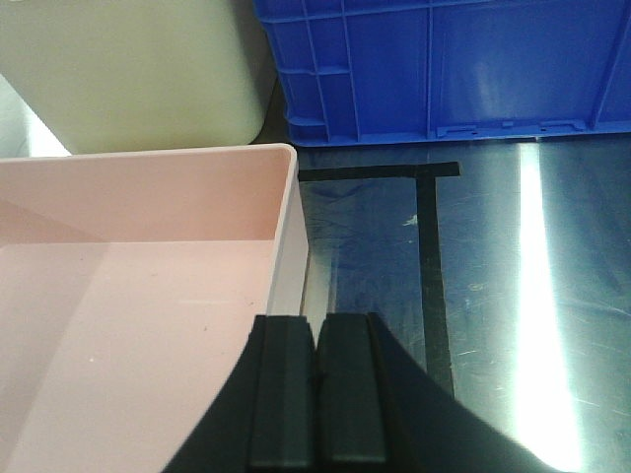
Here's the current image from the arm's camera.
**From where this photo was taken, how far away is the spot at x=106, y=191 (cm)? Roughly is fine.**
39 centimetres

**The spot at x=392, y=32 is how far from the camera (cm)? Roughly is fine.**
39 centimetres

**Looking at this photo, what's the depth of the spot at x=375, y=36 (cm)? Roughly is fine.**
39 centimetres

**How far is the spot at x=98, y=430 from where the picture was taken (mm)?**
329 millimetres

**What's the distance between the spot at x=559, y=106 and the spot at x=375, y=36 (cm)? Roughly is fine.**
17 centimetres

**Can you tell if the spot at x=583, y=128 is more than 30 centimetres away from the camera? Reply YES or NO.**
YES

